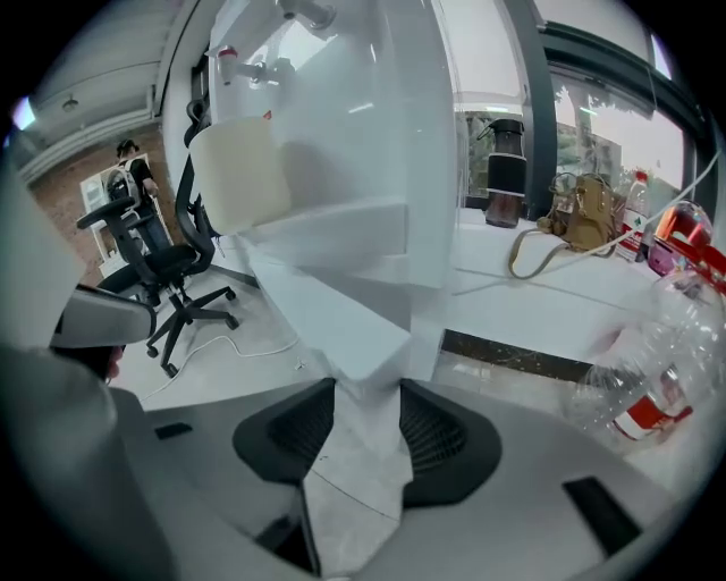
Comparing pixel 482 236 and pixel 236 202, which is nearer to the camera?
pixel 236 202

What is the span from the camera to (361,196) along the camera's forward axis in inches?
5.31

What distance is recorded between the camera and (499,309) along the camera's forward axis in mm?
363

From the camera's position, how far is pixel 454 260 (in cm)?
37.4

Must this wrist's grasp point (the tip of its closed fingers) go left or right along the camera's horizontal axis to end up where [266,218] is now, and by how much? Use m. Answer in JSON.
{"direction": "left", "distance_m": 0.078}

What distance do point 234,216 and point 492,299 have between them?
1.624ft

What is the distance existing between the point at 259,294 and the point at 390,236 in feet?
3.760

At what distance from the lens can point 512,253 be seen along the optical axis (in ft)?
0.944

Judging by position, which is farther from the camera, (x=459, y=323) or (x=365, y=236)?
(x=459, y=323)

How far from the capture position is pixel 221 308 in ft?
3.096

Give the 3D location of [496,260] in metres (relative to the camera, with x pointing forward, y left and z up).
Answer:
(0.319, -0.290, 0.077)

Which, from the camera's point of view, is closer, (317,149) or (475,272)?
(317,149)

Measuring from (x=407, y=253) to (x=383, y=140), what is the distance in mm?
87

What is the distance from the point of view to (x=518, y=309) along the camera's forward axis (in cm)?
33.3

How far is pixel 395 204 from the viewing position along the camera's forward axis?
3.82 inches

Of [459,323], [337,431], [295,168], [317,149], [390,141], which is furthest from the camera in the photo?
[459,323]

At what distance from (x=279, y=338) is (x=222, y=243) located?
3.455ft

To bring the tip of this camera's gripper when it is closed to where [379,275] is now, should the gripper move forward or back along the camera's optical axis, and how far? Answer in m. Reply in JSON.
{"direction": "forward", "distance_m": 0.026}

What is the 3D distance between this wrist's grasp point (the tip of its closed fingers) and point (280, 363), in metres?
0.569

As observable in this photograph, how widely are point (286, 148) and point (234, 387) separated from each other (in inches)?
27.83

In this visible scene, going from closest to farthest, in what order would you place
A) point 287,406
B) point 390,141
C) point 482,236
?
point 287,406
point 390,141
point 482,236

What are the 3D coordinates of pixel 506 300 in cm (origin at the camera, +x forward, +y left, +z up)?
(34.3, -34.2, -1.2)

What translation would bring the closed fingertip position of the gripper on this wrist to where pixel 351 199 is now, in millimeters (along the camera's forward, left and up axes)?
(34, 5, 139)

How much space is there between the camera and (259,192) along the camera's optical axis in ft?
0.388

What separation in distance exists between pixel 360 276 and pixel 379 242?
0.038 m

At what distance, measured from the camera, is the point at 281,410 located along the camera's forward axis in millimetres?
60

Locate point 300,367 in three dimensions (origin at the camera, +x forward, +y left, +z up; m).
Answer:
(0.535, 0.217, -0.243)
